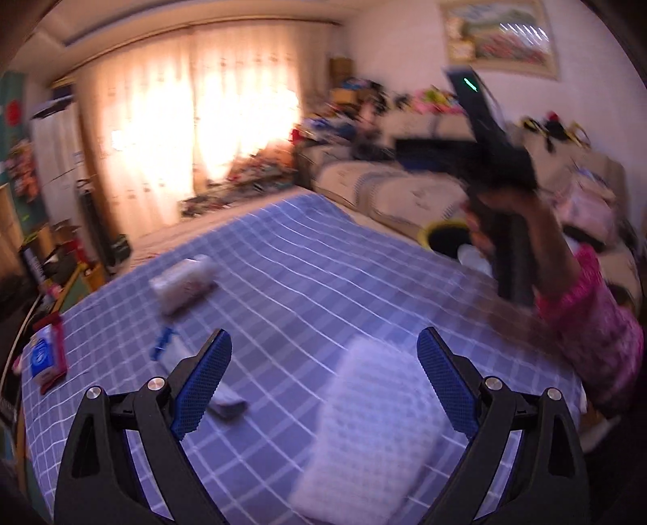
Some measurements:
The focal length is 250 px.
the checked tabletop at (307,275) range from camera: 311 mm
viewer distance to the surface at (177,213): 2346 mm
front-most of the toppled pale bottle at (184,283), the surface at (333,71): the toppled pale bottle at (184,283)
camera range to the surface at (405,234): 1438 mm
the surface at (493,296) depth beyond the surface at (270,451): 107 mm
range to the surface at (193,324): 250 mm
